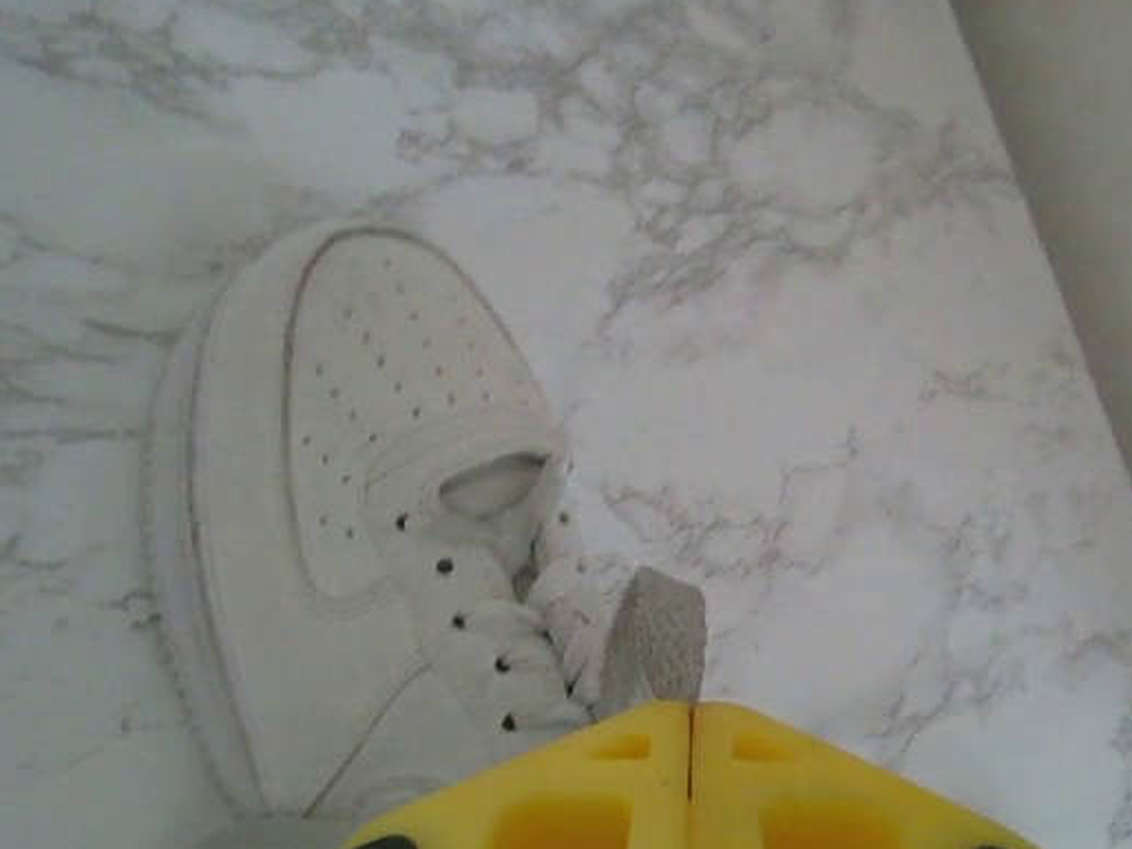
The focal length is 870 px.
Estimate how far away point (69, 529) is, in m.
0.206
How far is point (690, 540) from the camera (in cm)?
32.7
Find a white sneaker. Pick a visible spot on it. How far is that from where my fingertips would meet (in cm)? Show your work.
Where the fingertips would meet: pixel (693, 752), depth ≈ 9.5 cm
White sneaker: pixel (390, 620), depth ≈ 19.2 cm
Forward = object depth - fingertip depth = 19.2 - 9.5 = 9.7 cm
Right of the fingertips ≈ -6.6 cm
Down from the fingertips ≈ 0.1 cm
Distance = √(forward² + right² + down²) = √(9.7² + (-6.6)² + 0.1²) = 11.7 cm
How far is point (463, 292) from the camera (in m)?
0.230
